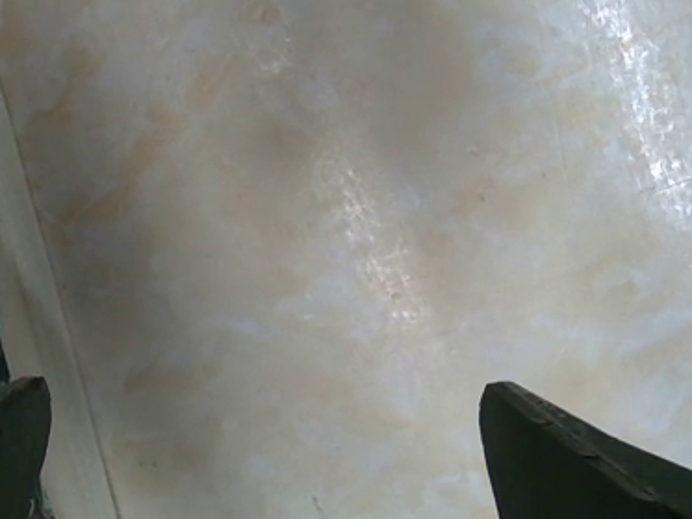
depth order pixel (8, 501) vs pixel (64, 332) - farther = pixel (64, 332)
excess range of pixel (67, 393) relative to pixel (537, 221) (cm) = 4.6
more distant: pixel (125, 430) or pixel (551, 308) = pixel (125, 430)
